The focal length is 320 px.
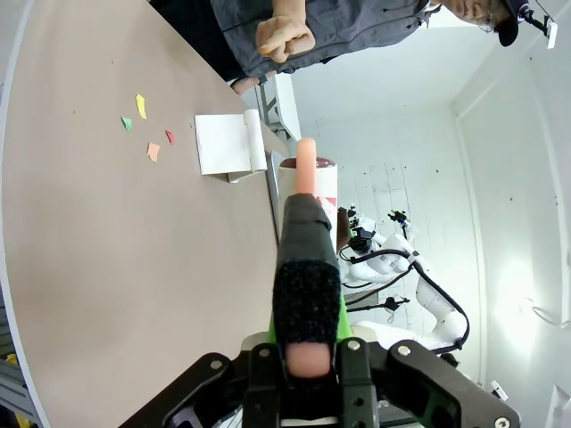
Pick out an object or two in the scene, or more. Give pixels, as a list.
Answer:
- slim black stick (272, 201)

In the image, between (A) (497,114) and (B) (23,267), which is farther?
(A) (497,114)

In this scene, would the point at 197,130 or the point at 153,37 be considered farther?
the point at 197,130

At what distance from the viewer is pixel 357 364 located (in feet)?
0.311

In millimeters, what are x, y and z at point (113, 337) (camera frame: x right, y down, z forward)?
(-166, 99, 258)

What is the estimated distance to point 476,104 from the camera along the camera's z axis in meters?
3.036

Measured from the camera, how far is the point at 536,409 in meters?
2.091

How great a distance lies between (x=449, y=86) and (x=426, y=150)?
901 millimetres

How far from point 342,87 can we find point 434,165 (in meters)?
1.537

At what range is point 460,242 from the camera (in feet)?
12.362

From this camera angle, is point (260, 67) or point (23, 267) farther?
point (260, 67)

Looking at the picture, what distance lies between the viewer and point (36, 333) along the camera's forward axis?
17.3cm

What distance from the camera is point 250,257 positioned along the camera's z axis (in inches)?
26.95

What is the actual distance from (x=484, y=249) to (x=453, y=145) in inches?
54.51

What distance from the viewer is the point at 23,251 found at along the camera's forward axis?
176 millimetres

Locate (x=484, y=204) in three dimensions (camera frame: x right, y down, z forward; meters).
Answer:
(2.273, -0.312, 3.332)

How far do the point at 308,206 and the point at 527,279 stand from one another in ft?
10.757

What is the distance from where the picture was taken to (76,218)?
23.6 centimetres
